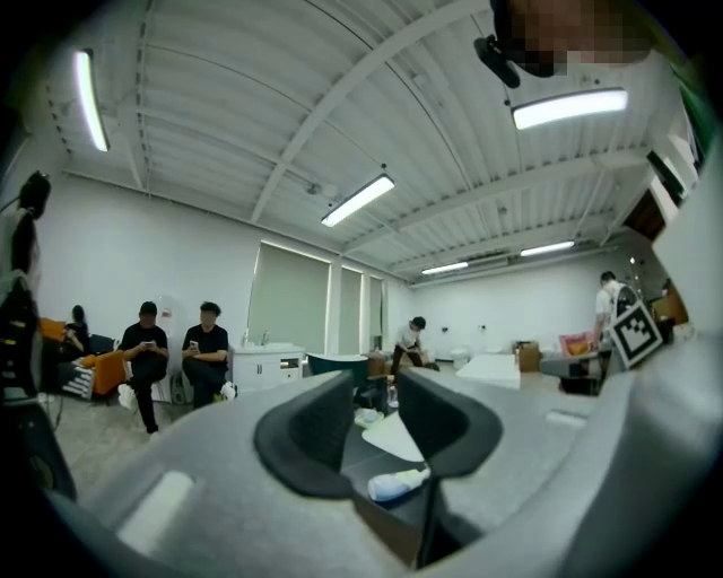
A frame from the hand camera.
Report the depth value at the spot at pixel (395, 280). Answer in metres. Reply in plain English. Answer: Roughly 4.93 meters from the viewpoint.
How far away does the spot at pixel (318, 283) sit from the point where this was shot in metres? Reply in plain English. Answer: 3.33 meters or so.
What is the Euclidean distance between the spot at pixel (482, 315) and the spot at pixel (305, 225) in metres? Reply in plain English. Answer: That's roughly 4.55 meters.
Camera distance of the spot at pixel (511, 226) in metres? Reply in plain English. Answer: 2.49 meters from the camera.
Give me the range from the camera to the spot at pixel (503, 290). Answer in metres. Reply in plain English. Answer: It's about 3.67 meters away.
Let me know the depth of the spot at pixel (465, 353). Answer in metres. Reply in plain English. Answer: About 3.70 meters.
